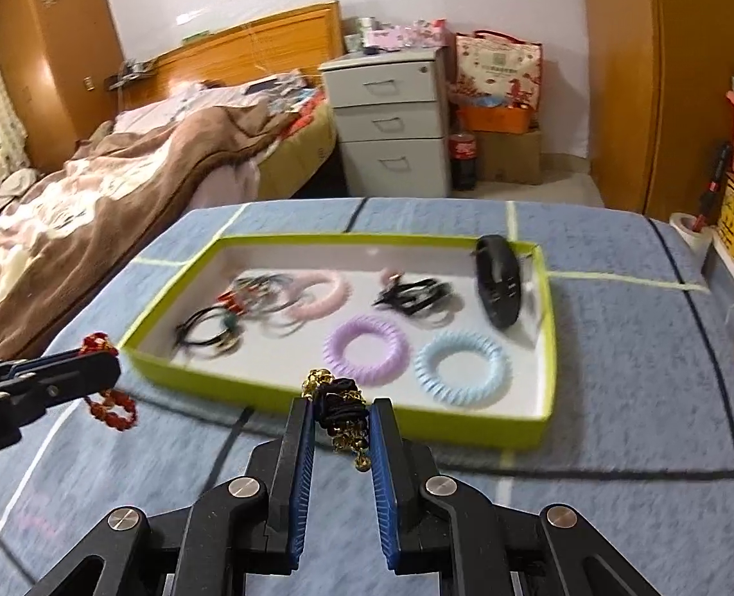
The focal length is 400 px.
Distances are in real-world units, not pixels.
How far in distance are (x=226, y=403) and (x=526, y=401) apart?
0.605 ft

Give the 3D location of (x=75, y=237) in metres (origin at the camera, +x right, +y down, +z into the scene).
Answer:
(-0.625, -0.138, 0.679)

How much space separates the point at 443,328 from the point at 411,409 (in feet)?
0.304

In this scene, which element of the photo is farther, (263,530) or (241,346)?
(241,346)

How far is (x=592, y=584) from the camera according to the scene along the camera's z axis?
5.0 cm

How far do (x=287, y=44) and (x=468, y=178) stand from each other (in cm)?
100.0

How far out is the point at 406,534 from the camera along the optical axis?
67mm

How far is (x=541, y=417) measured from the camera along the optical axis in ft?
0.541

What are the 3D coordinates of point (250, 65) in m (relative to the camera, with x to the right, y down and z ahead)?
(-0.536, -1.121, 1.600)

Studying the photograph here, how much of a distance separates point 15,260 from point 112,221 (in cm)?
28.2

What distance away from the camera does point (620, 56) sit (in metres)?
0.838

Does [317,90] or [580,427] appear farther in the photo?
[317,90]

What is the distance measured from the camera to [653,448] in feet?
0.542

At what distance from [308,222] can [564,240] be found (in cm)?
25.5

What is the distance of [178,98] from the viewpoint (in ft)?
5.346

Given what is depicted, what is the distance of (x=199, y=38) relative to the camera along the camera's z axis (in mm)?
1596

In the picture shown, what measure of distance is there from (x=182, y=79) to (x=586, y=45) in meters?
1.974

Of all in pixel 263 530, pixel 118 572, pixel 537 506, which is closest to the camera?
pixel 118 572

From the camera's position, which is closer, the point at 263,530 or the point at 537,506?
the point at 263,530

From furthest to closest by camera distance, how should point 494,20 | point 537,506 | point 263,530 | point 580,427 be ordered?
1. point 494,20
2. point 580,427
3. point 537,506
4. point 263,530

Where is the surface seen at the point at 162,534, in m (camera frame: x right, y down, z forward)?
(-0.041, 0.048, 0.062)

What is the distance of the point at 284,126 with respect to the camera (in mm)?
1179

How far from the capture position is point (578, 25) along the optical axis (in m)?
1.167
